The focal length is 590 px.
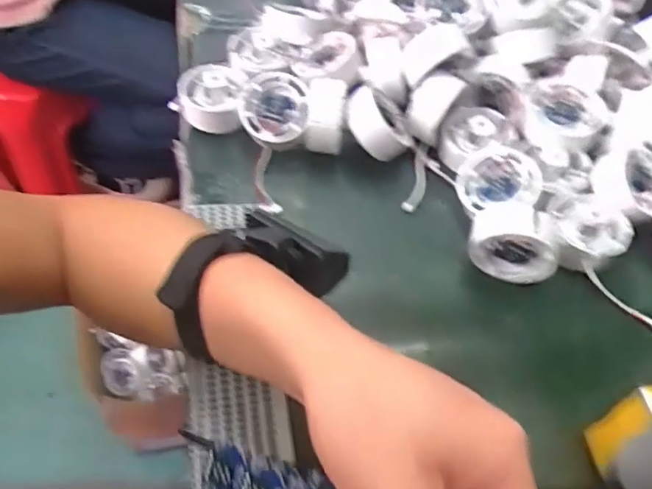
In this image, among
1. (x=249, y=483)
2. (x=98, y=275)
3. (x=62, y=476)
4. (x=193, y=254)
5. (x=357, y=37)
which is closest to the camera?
(x=249, y=483)

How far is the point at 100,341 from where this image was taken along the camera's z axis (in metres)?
0.966

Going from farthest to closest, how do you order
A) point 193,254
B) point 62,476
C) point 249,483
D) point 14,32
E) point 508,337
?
1. point 62,476
2. point 14,32
3. point 508,337
4. point 193,254
5. point 249,483

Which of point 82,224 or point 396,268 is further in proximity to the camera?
point 396,268

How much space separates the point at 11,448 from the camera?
107.1cm

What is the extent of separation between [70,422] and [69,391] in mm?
58

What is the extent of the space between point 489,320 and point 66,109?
831 mm

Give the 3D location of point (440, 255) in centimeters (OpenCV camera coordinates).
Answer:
(8.3, 0.8, 42.8)

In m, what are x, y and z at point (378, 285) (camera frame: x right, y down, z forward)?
(0.038, 0.029, 0.424)

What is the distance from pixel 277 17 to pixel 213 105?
0.357ft

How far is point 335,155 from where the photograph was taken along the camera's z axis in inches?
18.02

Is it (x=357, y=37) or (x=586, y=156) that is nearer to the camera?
(x=586, y=156)

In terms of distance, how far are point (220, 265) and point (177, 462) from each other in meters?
0.925

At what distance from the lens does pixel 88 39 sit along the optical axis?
87.1cm

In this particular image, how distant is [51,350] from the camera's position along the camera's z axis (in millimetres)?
1064

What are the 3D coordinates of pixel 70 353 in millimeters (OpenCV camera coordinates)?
(-464, 197, 1069)

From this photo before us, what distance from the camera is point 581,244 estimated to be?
16.02 inches

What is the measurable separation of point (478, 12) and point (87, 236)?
0.344 m

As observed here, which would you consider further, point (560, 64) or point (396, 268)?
point (560, 64)

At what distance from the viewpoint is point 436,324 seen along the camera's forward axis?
1.308 ft

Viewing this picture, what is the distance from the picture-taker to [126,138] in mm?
1004

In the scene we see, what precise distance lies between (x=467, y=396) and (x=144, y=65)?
0.821 metres

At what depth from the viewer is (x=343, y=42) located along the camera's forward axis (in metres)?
0.491
